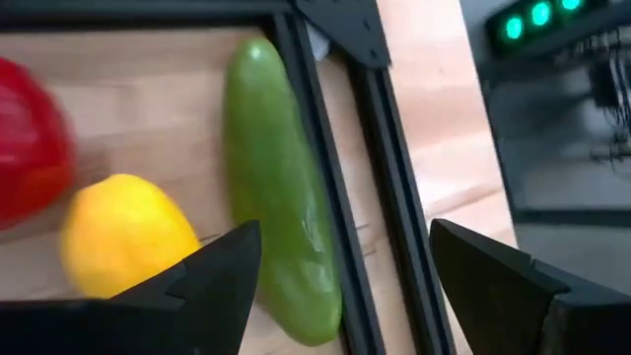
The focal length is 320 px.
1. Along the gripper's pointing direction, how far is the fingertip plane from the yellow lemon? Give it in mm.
Along the gripper's pointing direction, the yellow lemon lies ahead of the fingertips by 15 mm.
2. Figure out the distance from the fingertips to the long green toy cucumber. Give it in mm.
The distance from the fingertips to the long green toy cucumber is 66 mm.
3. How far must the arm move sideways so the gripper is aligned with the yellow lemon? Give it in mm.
To line the gripper up with the yellow lemon, it needs to move 89 mm left.
